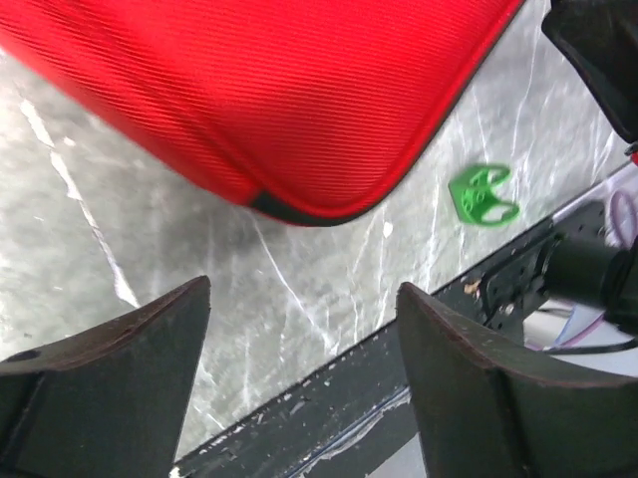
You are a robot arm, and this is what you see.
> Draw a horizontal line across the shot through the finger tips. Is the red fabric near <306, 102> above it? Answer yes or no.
yes
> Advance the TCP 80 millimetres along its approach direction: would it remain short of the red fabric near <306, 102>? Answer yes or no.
no
